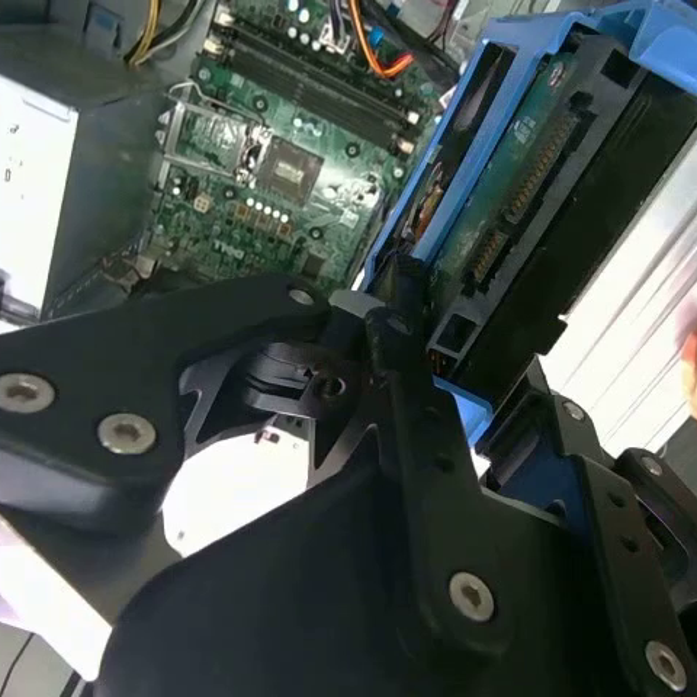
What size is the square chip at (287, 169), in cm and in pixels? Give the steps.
True size ~ 4.0 cm
Edge pixels: (265, 160), (314, 182)
Size in pixels = sqrt((314 - 265)**2 + (182 - 160)**2) = 54 px
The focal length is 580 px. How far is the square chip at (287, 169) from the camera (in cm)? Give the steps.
Depth = focal length * true size / size in pixels = 580 * 4.0 / 54 = 43.0 cm
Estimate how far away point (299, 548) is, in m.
0.068
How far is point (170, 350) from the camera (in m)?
0.081
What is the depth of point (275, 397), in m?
0.105
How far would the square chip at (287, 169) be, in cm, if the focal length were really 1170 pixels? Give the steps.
Depth = focal length * true size / size in pixels = 1170 * 4.0 / 54 = 86.7 cm
